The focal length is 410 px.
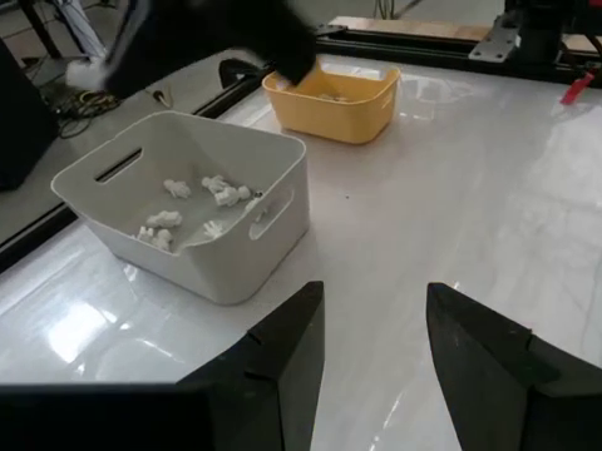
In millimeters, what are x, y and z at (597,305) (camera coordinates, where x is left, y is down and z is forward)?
(-217, 58, 275)

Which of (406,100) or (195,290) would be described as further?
(406,100)

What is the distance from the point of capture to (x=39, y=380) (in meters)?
0.32

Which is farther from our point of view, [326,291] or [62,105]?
[62,105]

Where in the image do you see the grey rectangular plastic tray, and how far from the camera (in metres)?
(186, 199), 0.443 metres

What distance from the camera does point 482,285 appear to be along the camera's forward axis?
12.07 inches

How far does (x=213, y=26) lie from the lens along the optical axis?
16.4 cm

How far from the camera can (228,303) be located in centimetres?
33.8

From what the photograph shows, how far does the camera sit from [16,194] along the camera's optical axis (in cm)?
217.3

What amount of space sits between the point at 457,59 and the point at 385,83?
6.42 inches

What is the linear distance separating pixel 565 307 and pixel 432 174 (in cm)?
18.5

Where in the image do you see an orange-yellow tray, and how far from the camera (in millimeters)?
[330,103], 440 millimeters

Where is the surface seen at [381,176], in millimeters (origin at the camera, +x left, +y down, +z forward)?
(-87, -53, 426)

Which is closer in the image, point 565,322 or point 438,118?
point 565,322

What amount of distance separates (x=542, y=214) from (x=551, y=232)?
0.02 meters

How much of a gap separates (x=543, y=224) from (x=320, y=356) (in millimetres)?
324

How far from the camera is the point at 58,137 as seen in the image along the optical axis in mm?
2561

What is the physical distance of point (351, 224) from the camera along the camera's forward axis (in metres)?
0.38

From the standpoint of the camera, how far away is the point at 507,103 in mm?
483
